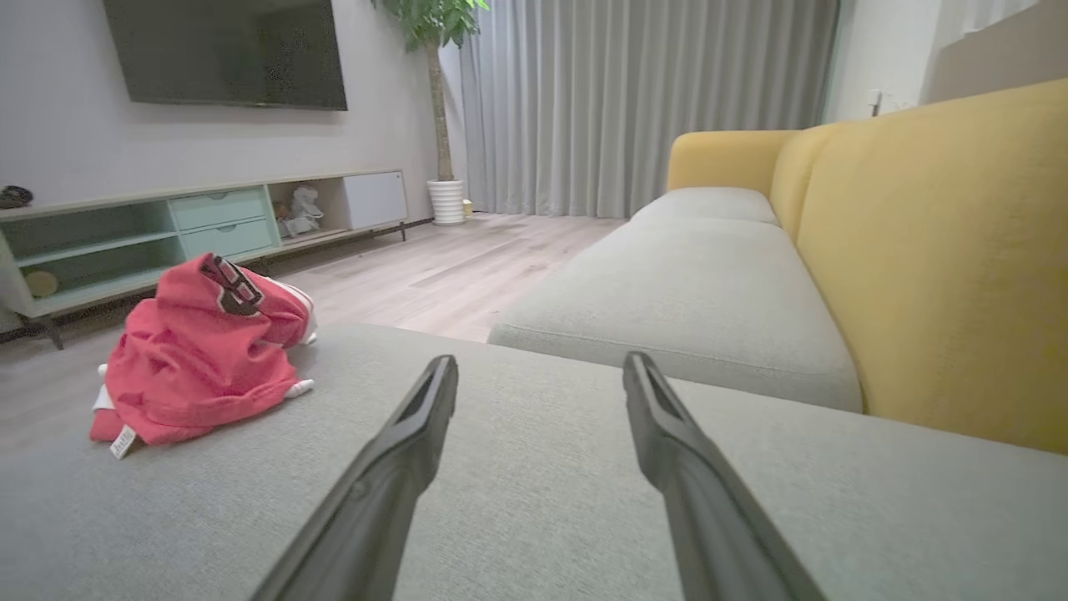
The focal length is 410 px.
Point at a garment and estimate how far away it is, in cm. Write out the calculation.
Location: (204, 358)
Edges: (165, 273), (222, 426)
Span in pixels = sqrt((222 - 165)**2 + (426 - 273)**2) = 163 px
True span ~ 15.5 cm
Distance from the camera = focal length * true span / span in pixels = 410 * 15.5 / 163 = 39.0 cm
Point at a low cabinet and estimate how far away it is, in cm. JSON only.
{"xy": [183, 229], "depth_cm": 176.3}
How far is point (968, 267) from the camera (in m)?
0.40
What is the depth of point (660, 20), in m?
3.09
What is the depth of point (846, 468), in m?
0.30
